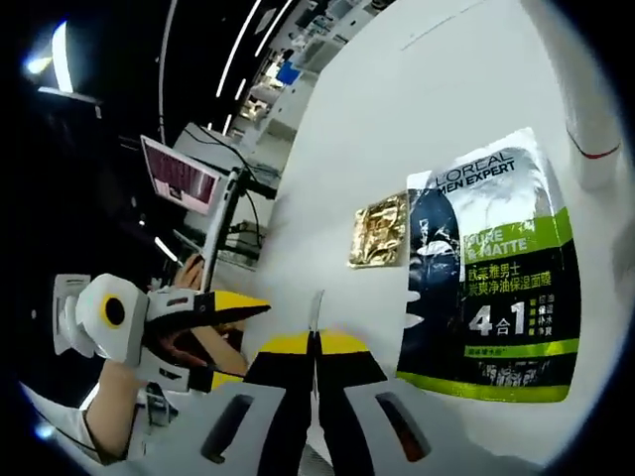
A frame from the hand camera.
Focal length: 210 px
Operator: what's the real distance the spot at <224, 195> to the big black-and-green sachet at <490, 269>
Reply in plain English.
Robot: About 0.436m, straight-line.
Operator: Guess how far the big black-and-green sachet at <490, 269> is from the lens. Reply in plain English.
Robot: The big black-and-green sachet at <490, 269> sits about 0.085m away.
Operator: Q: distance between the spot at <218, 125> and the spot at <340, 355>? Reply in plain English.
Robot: About 5.973m apart.
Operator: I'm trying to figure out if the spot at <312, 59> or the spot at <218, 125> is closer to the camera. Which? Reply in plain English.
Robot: Going with the spot at <312, 59>.
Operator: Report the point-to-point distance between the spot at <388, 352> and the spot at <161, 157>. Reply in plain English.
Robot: ~0.553m
